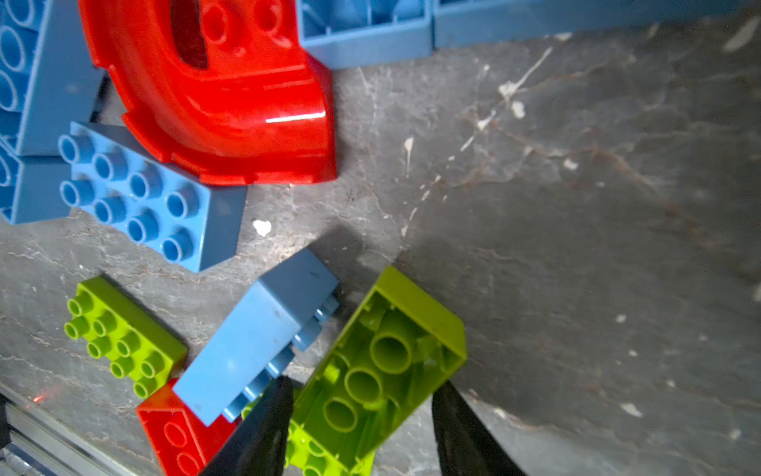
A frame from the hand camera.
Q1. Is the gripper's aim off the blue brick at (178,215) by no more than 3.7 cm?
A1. no

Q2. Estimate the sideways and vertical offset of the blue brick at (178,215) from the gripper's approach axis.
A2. Left 6.2 cm, up 5.3 cm.

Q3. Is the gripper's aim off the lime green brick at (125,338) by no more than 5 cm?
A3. no

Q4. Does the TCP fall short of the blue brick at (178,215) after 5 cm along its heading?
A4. no

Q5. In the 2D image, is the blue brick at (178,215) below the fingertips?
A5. No.

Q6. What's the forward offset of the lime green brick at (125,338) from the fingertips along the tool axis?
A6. 3.6 cm.

